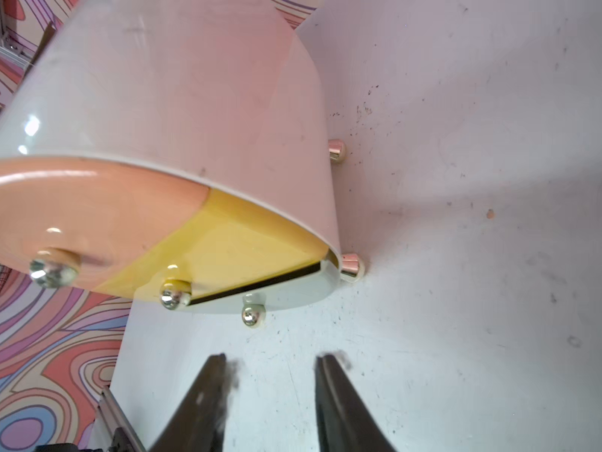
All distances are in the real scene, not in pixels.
- direct distance the spot at (x=463, y=197)–the spot at (x=10, y=312): 34.9 inches.
- the spot at (x=89, y=271) vs the spot at (x=190, y=31) nearer: The spot at (x=190, y=31).
- lens-to-spot at (x=10, y=312) distance: 20.6 inches.
- the spot at (x=501, y=372) camera distance: 6.5 inches.
- depth reading for the spot at (x=4, y=301): 20.3 inches.
- the spot at (x=84, y=248) z-depth: 4.8 inches.
- spatial distance the spot at (x=84, y=248) to the spot at (x=501, y=372): 9.7 inches.
